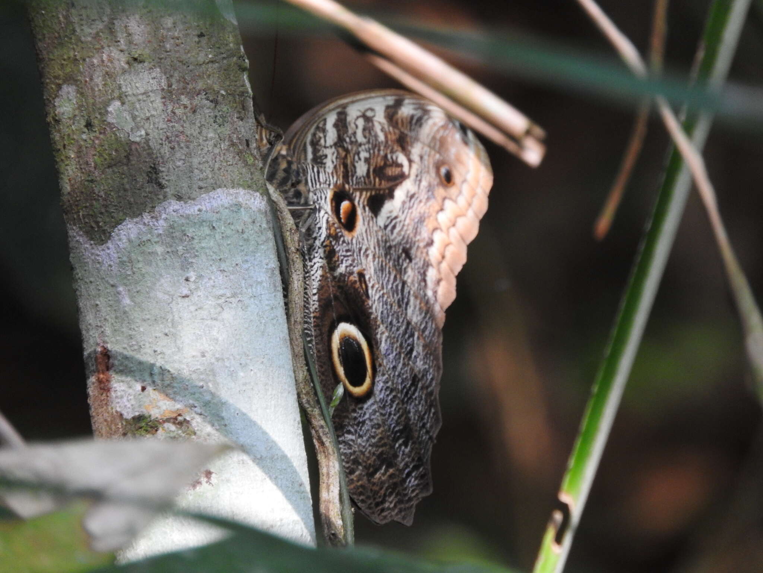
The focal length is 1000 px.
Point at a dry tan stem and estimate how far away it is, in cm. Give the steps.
Position in the image: (463, 114)
Endpoints: (366, 56), (541, 160)
Span in the image = √((541 - 366)² + (160 - 56)²) = 204 px
Physical span ≈ 3.6 cm
Depth = focal length × physical span / span in the image = 1000 × 3.6 / 204 = 17.6 cm
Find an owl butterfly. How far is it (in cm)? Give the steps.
Position in the image: (380, 274)
Endpoints: (380, 90), (387, 521)
Span in the image = √((387 - 380)² + (521 - 90)²) = 431 px
Physical span ≈ 9.0 cm
Depth = focal length × physical span / span in the image = 1000 × 9.0 / 431 = 20.9 cm
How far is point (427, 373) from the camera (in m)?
0.219
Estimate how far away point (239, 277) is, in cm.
13.9
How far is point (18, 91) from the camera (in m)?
0.267
